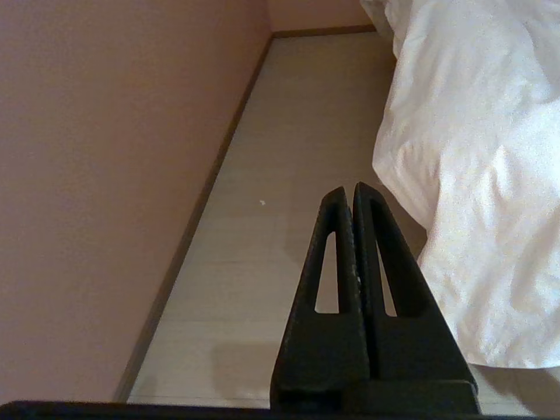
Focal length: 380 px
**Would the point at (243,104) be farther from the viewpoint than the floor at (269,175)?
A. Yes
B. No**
A

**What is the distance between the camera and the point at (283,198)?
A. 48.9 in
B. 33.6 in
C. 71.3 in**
A

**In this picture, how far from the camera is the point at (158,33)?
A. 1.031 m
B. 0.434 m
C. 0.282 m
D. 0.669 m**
A

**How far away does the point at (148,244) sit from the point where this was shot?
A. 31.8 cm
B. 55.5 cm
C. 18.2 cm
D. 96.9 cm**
D

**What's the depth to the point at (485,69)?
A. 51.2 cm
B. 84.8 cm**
A

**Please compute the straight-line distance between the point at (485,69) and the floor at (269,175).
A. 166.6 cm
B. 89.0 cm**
B

